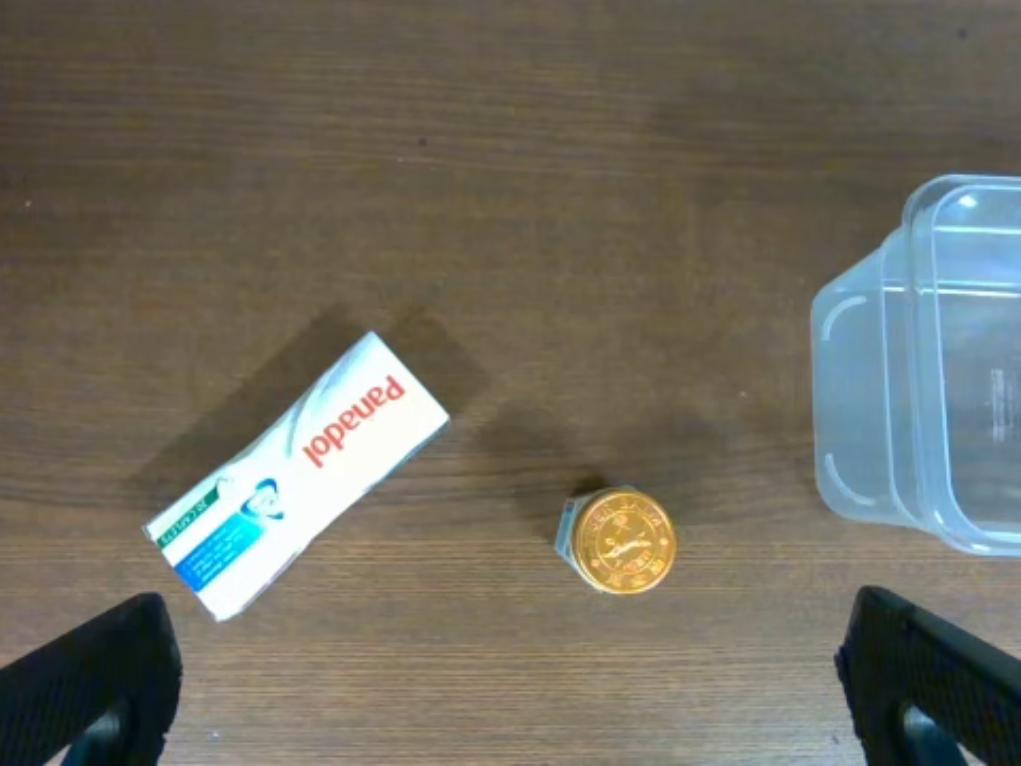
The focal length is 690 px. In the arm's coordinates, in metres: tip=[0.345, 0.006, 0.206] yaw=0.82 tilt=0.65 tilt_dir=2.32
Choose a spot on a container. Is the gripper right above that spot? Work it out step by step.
Container: pixel (1005, 330)
Where the gripper would land: (487, 553)
Offset right in the picture ≈ 0.255 m
Offset up in the picture ≈ 0.109 m
Picture right, in the arm's axes = (cos(yaw), sin(yaw)) = (cos(0.82), sin(0.82)) = (0.682, 0.731)
Picture up, in the arm's axes = (-sin(yaw), cos(yaw)) = (-0.731, 0.682)
Move = offset right × picture right + offset up × picture up = 0.255 × (0.682, 0.731) + 0.109 × (-0.731, 0.682) = (0.094, 0.261) m
Goal = tip + move = (0.345, 0.006) + (0.094, 0.261) = (0.439, 0.267) m
Length of the move = √(0.094² + 0.261²) = 0.277 m
Lined up (within 0.02 m)? 0.277 ≥ 0.02, so no
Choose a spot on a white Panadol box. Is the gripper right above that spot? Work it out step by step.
White Panadol box: pixel (239, 528)
Where the gripper would land: (487, 553)
Offset right in the picture ≈ -0.099 m
Offset up in the picture ≈ 0.010 m
Picture right, in the arm's axes = (cos(yaw), sin(yaw)) = (cos(0.82), sin(0.82)) = (0.682, 0.731)
Picture up, in the arm's axes = (-sin(yaw), cos(yaw)) = (-0.731, 0.682)
Move = offset right × picture right + offset up × picture up = -0.099 × (0.682, 0.731) + 0.010 × (-0.731, 0.682) = (-0.075, -0.066) m
Goal = tip + move = (0.345, 0.006) + (-0.075, -0.066) = (0.270, -0.060) m
Length of the move = √((-0.075)² + (-0.066)²) = 0.100 m
Lined up (within 0.02 m)? 0.100 ≥ 0.02, so no
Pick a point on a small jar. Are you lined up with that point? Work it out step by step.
Small jar: pixel (615, 533)
Where the gripper would land: (487, 553)
Offset right in the picture ≈ 0.047 m
Offset up in the picture ≈ 0.011 m
Picture right, in the arm's axes = (cos(yaw), sin(yaw)) = (cos(0.82), sin(0.82)) = (0.682, 0.731)
Picture up, in the arm's axes = (-sin(yaw), cos(yaw)) = (-0.731, 0.682)
Move = offset right × picture right + offset up × picture up = 0.047 × (0.682, 0.731) + 0.011 × (-0.731, 0.682) = (0.024, 0.042) m
Goal = tip + move = (0.345, 0.006) + (0.024, 0.042) = (0.369, 0.048) m
Length of the move = √(0.024² + 0.042²) = 0.048 m
Lined up (within 0.02 m)? 0.048 ≥ 0.02, so no
